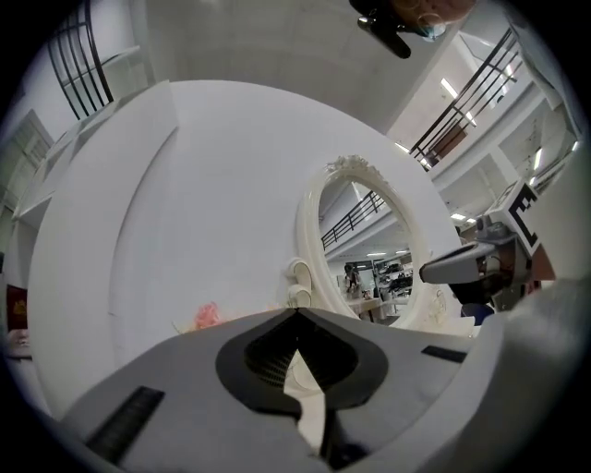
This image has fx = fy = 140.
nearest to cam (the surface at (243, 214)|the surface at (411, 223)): The surface at (243, 214).
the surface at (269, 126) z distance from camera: 23.0 inches.
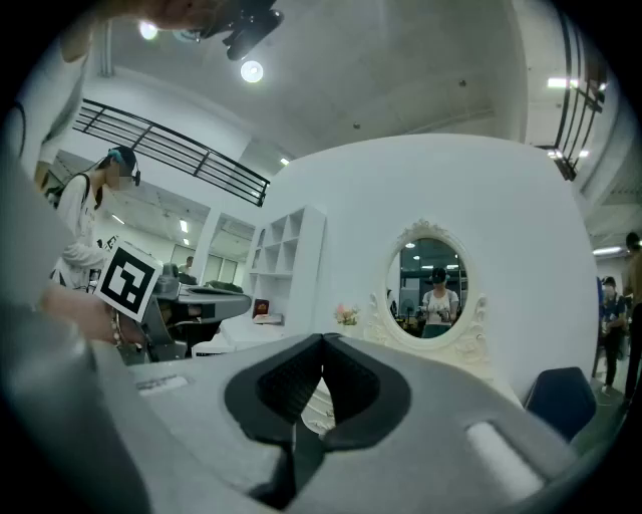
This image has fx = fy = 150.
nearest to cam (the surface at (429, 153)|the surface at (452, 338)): The surface at (452, 338).
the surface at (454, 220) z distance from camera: 27.5 inches.
